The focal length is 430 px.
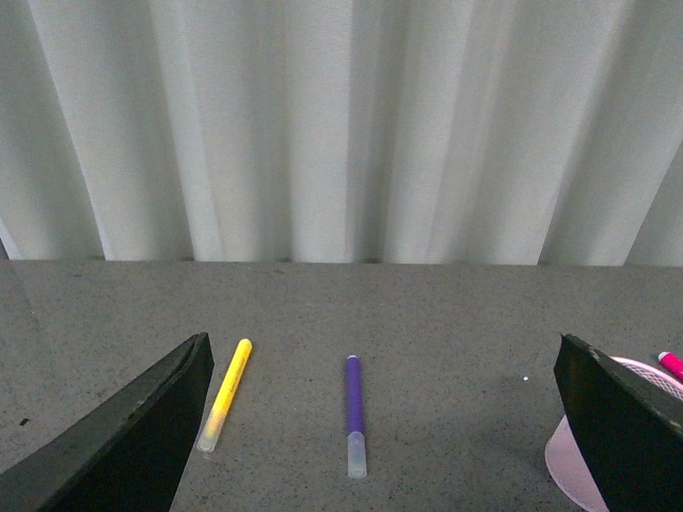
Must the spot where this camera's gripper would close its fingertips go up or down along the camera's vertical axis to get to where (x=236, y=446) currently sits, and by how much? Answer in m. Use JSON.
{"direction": "down", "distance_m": 0.142}

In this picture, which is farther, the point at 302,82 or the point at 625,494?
the point at 302,82

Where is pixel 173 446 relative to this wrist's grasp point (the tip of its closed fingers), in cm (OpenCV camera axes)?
(-4.2, 1.5, -1.9)

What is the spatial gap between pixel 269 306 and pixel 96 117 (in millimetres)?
313

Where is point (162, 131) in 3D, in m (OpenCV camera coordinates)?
(-0.237, -0.174, 0.562)

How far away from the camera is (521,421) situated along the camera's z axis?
1.350ft

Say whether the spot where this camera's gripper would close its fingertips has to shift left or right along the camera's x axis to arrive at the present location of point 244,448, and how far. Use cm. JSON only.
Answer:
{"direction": "left", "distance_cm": 9.4}

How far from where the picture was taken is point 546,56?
0.508 meters

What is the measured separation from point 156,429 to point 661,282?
2.497 ft

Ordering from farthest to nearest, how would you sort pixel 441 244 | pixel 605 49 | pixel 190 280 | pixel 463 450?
pixel 441 244 → pixel 190 280 → pixel 605 49 → pixel 463 450

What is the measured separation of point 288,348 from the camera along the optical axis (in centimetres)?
48.5

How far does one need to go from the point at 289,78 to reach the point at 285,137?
7.7 cm

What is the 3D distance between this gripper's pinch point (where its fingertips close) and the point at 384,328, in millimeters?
425

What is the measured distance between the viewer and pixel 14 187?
1.842 feet

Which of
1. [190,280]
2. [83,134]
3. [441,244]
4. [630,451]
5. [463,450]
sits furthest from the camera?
[441,244]

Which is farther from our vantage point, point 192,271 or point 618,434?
point 192,271

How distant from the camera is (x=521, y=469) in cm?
36.8

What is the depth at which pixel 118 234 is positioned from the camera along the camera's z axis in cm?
60.4

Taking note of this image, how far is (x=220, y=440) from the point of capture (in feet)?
1.249

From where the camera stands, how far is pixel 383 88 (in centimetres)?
54.3

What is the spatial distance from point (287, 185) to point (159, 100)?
7.63 inches

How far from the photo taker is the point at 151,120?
55.1cm

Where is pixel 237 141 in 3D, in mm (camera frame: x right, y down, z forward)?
(-133, -155, 545)

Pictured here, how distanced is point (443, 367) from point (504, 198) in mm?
286

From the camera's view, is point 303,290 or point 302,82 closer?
point 302,82

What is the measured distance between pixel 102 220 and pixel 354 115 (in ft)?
1.229

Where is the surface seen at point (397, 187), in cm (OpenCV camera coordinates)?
(7.9, -10.7, 60.4)
